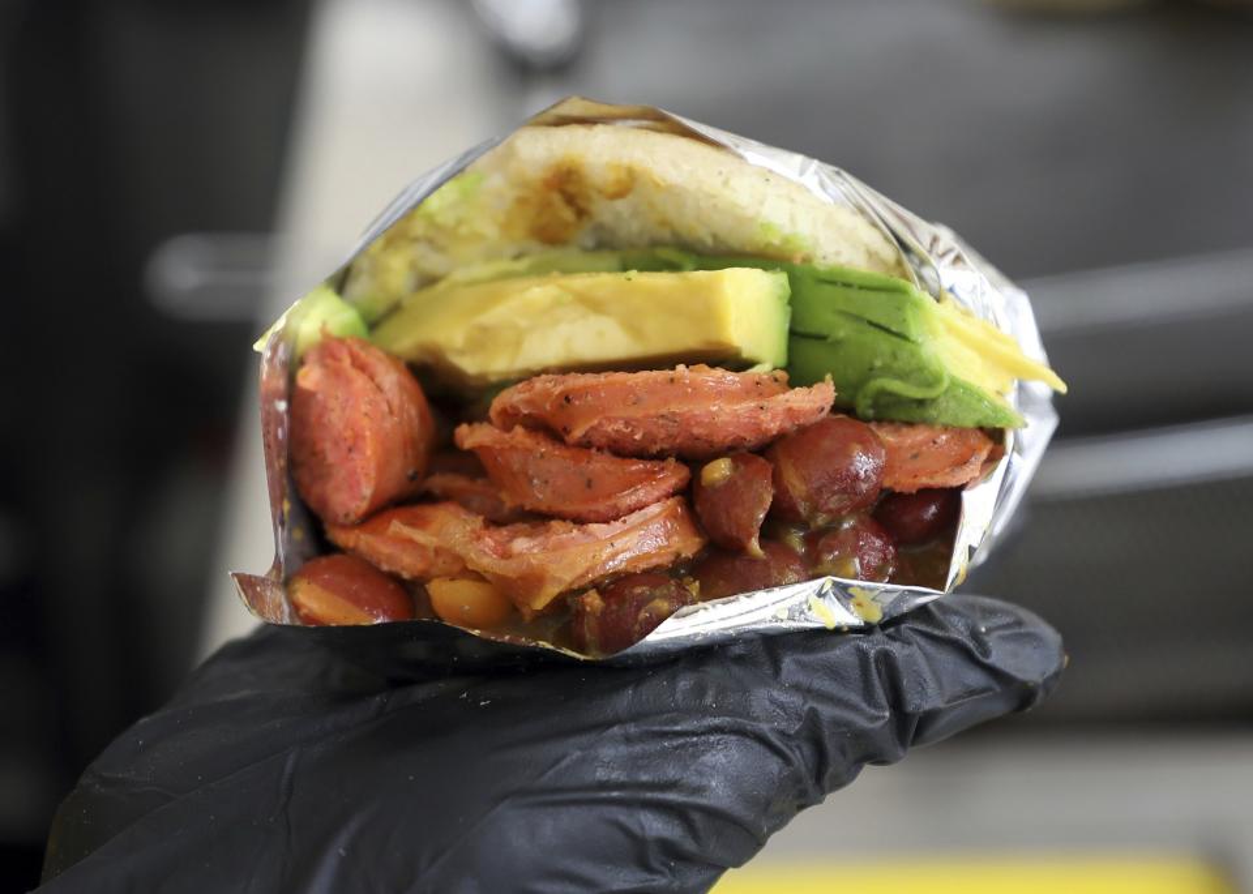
Operator: wondering how long the chorizo slice seen at [663, 410] is
(Unit: mm) Answer in JSON.
Robot: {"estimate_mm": 43}
Operator: What depth would a depth sensor at the camera report for the aluminum foil wrapper? (Unit: mm) Answer in JSON.
Robot: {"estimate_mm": 203}
Operator: what length is the red bean seen at [625, 611]
(Unit: mm) Answer in JSON.
Robot: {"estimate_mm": 16}
